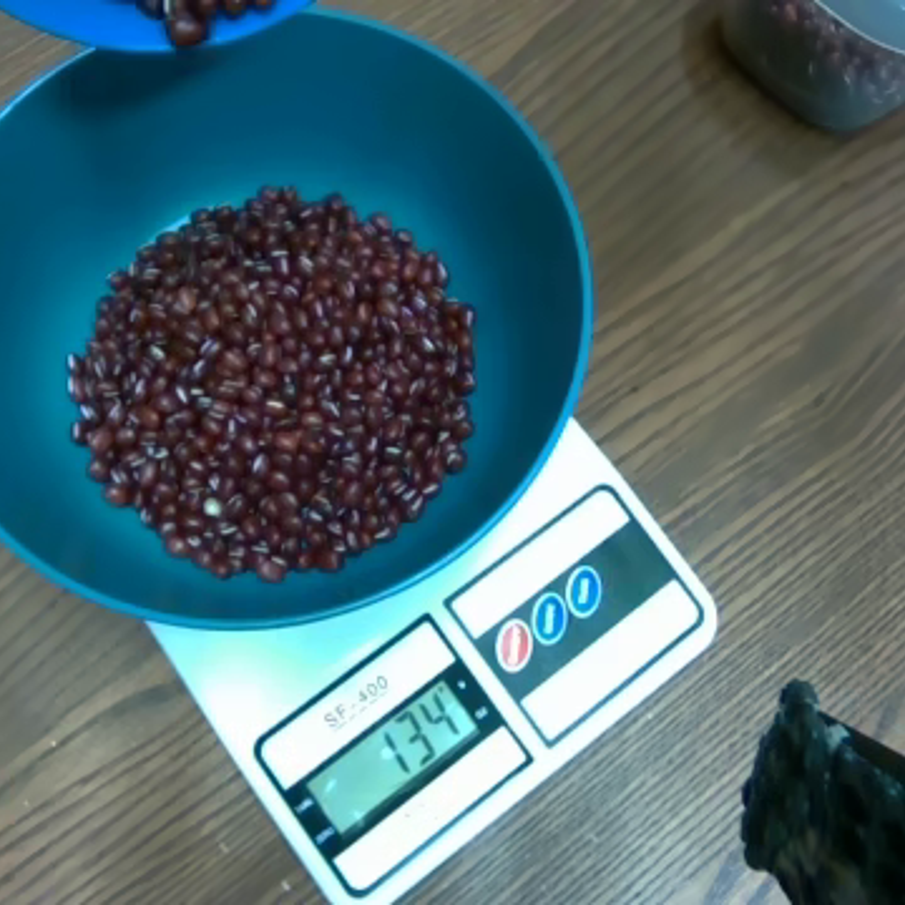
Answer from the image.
| remaining stroke from the jaw tips to the scale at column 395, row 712 | 12.1 centimeters |
| camera range to the blue bowl at column 139, row 139 | 24.5 centimeters |
| Wrist-cam up/down from the gripper's centerline toward the blue bowl at column 139, row 139 | up |
| lateral gap from the fingertips to the blue bowl at column 139, row 139 | left 7.2 centimeters |
| the scale L-R distance from jaws | right 0.6 centimeters |
